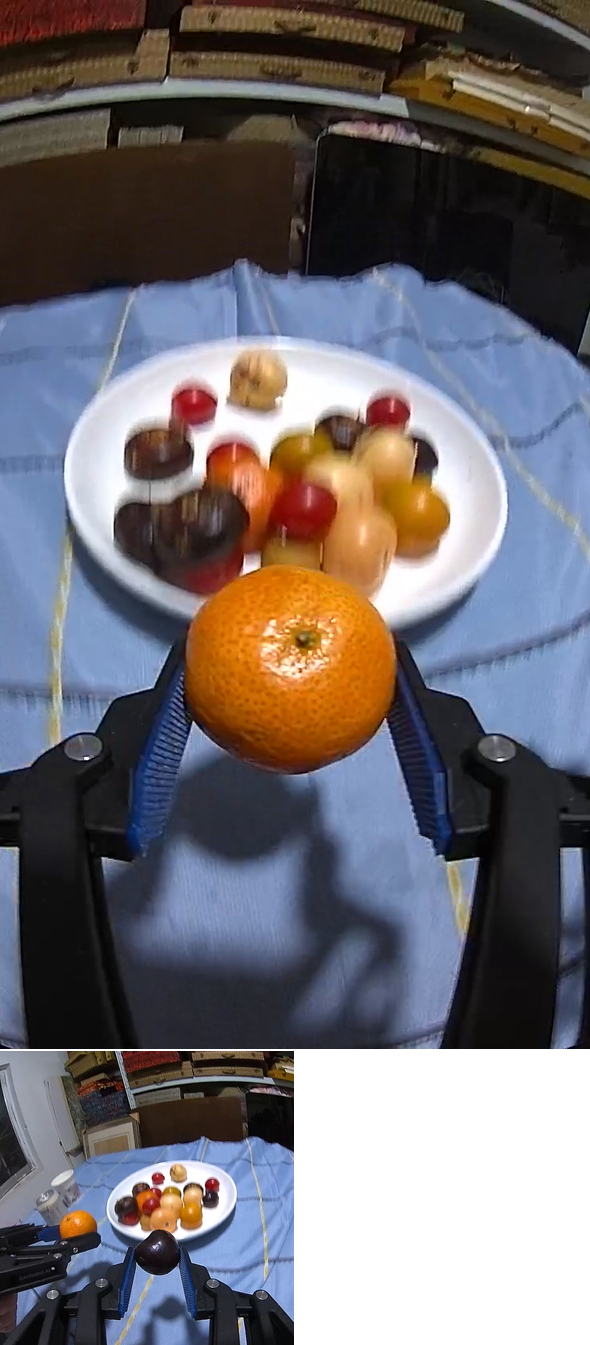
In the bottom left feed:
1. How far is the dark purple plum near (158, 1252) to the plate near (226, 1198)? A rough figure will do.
The 3D distance between the dark purple plum near (158, 1252) and the plate near (226, 1198) comes to 0.23 meters.
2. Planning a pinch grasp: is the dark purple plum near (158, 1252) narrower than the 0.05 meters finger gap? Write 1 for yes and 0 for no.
1
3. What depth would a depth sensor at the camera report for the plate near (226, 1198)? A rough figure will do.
The estimated depth of the plate near (226, 1198) from the camera is 0.29 meters.
